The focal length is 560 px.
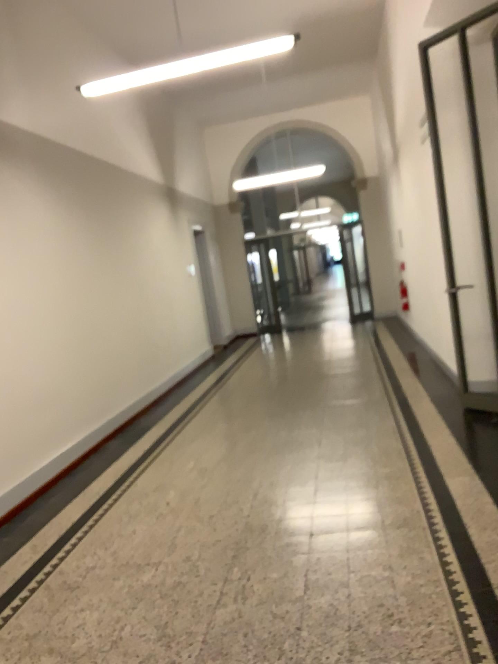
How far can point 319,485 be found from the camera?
3689 millimetres

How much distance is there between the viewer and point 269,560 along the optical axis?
2.86m

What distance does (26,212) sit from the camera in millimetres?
4770

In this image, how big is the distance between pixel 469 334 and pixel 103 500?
319cm

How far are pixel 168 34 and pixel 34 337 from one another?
2.55 meters

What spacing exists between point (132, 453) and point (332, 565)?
8.77 ft

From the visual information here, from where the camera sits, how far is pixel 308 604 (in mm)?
2445

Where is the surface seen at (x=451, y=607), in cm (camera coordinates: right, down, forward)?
(82, 112, 228)

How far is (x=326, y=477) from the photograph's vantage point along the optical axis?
380 cm

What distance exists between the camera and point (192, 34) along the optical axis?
369 cm

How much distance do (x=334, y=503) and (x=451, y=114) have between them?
3270mm

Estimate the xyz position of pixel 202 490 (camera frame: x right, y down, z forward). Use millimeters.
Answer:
(-333, 1118, 3924)

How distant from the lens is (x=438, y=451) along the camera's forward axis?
12.9 ft

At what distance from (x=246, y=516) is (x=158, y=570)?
2.21 feet

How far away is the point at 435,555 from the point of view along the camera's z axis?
8.73 ft

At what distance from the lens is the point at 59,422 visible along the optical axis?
4.84m

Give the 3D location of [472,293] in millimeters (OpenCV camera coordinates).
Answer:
(1801, -300, 4559)

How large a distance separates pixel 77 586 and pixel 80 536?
602mm
